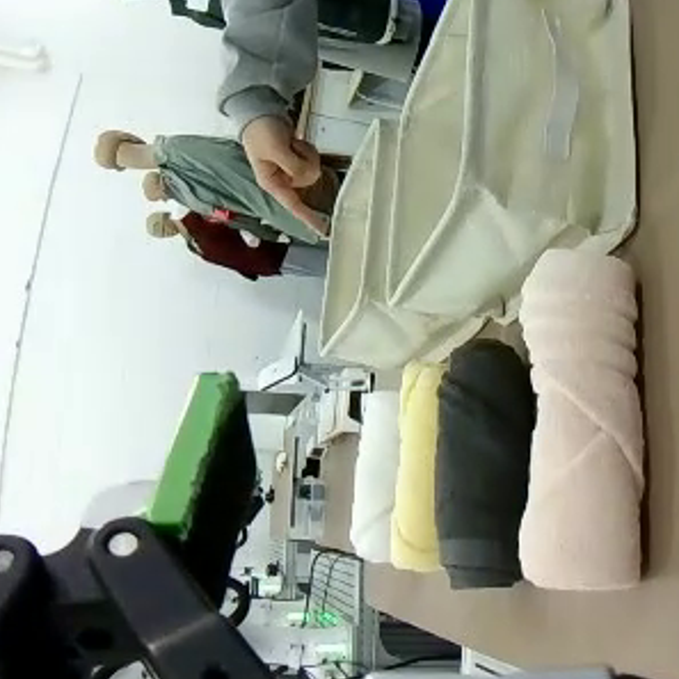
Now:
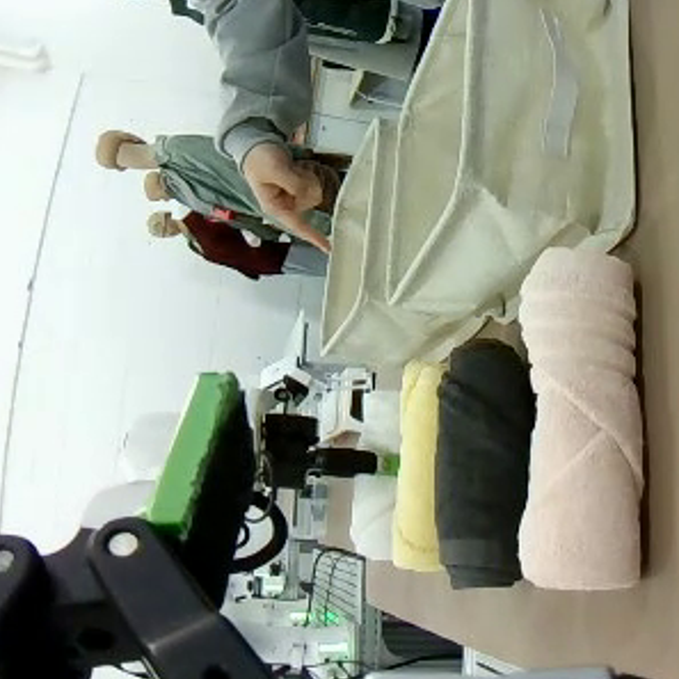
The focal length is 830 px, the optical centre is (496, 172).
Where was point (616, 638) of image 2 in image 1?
[616, 639]
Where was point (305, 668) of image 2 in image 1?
[302, 669]
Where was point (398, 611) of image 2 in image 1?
[396, 611]
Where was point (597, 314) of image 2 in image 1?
[598, 315]
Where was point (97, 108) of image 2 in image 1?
[96, 108]
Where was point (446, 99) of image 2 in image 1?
[447, 100]
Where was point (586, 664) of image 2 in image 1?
[585, 664]
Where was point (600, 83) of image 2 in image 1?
[601, 84]
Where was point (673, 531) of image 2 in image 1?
[673, 532]
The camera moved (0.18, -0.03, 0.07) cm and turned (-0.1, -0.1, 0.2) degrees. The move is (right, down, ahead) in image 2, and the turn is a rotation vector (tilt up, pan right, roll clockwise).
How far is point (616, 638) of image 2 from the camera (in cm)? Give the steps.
In image 1: (616, 639)
Lens distortion: too large to triangulate
Depth ≈ 48.4 cm
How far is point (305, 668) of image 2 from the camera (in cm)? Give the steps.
In image 1: (302, 669)
Lens distortion: too large to triangulate
Depth ≈ 188.8 cm
